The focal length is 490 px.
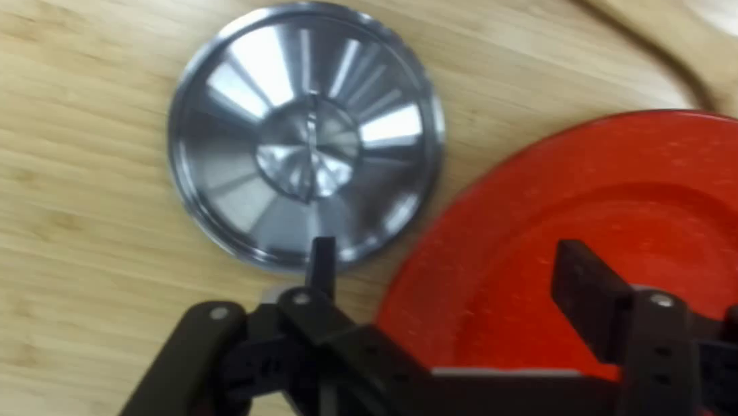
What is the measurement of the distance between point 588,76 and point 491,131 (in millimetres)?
50

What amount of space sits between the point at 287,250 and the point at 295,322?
0.400 ft

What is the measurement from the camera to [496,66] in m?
0.220

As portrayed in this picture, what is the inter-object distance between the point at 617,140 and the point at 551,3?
6.6cm

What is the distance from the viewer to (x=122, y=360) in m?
0.242

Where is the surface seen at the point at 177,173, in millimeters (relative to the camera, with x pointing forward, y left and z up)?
(216, 84, 15)

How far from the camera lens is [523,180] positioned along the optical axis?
0.219m

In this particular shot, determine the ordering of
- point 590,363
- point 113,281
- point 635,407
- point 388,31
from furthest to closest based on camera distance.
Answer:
point 590,363, point 113,281, point 388,31, point 635,407

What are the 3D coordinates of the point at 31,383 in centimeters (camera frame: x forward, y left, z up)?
(24.0, 16.5, -8.6)

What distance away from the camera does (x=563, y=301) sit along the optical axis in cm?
16.1

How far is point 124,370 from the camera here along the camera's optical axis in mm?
243

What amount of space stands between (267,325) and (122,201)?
139 millimetres

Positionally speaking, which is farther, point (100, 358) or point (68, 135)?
point (100, 358)

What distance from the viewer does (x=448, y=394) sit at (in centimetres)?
8.1

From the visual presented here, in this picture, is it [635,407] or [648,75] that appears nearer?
[635,407]

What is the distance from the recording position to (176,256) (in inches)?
9.06

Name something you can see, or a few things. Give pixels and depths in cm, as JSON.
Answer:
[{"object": "lid", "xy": [309, 146], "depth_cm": 21.9}]

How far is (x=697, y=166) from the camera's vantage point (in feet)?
0.732
